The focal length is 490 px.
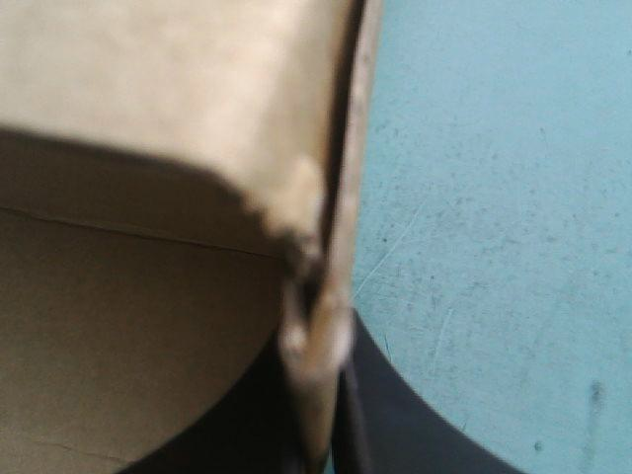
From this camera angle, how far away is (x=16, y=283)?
230 millimetres

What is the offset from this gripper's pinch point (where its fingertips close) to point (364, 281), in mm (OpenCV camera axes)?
(25, 3, 131)

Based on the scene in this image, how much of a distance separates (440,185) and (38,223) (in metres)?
0.210

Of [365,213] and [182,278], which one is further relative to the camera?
[365,213]

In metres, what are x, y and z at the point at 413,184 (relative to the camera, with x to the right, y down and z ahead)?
(0.056, -0.017, 0.277)

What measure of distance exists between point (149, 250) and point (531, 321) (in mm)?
188

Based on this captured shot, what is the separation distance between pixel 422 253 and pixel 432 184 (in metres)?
0.043

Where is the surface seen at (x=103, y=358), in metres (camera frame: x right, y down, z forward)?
(-0.094, 0.064, 0.218)

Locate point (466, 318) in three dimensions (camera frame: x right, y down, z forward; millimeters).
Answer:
(75, 52, 242)

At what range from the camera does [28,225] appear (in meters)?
0.239

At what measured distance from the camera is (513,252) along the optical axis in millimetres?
256

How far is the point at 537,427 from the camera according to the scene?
0.722 ft

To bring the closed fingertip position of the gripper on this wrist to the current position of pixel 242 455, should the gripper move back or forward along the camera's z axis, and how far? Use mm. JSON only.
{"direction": "back", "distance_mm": 60}

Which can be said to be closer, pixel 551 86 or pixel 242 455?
pixel 242 455

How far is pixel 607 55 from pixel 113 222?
311 millimetres

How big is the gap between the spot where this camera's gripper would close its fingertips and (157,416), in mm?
124

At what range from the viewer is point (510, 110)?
297 millimetres

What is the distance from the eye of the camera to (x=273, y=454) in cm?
6.4

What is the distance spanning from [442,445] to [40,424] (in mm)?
207

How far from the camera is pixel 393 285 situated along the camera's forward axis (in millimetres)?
251

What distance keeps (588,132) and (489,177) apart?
0.220ft

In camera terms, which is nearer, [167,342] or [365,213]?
[167,342]

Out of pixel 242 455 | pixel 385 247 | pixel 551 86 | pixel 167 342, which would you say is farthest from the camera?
pixel 551 86

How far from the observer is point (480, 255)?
25.6cm

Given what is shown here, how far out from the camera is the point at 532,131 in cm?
28.9

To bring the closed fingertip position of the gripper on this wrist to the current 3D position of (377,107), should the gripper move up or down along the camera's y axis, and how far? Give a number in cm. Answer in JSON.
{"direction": "up", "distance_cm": 9.8}

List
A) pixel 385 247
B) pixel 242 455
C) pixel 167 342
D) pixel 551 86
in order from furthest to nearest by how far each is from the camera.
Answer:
pixel 551 86
pixel 385 247
pixel 167 342
pixel 242 455
